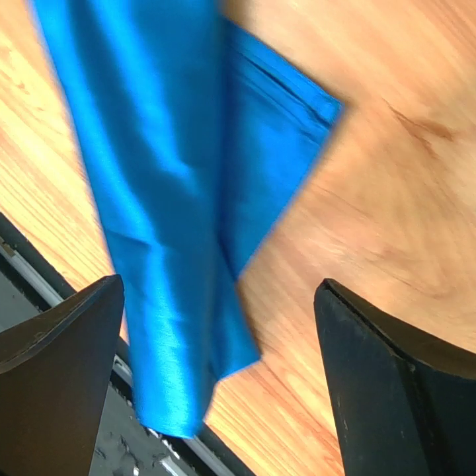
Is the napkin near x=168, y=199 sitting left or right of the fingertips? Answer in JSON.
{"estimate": "left"}
